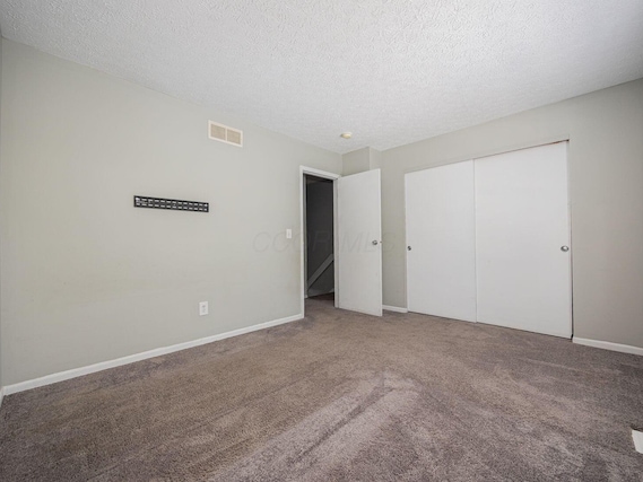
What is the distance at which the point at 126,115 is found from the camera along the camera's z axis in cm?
238

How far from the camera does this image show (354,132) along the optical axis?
3.55m

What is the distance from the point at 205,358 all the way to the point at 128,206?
4.80 ft

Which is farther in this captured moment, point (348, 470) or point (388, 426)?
point (388, 426)

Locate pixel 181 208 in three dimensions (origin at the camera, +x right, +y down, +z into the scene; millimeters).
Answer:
(-1326, -311, 2641)

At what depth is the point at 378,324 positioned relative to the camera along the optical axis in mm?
3428

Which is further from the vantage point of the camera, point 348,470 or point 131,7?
point 131,7

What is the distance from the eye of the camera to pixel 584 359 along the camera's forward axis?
2.31m

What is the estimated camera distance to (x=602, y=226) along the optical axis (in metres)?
2.56

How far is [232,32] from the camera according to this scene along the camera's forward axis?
1.87 meters

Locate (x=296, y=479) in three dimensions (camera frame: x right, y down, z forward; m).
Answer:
(-0.10, 0.99, 1.16)

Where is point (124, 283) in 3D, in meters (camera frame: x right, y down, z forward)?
(-1.64, 0.36, 2.34)

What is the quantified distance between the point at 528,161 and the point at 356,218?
210 cm

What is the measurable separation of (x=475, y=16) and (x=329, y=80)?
44.5 inches

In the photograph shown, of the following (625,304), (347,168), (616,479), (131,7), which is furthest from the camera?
(347,168)

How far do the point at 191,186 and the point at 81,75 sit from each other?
1.12m

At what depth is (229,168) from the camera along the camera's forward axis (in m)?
3.05

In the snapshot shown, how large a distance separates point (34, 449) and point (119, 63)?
8.34ft

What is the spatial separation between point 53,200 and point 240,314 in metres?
1.87

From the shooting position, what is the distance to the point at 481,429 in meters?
1.46

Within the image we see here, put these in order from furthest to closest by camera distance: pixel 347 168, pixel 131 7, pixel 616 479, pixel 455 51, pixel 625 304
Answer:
pixel 347 168
pixel 625 304
pixel 455 51
pixel 131 7
pixel 616 479

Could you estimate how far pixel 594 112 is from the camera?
260 cm

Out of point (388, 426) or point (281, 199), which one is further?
point (281, 199)
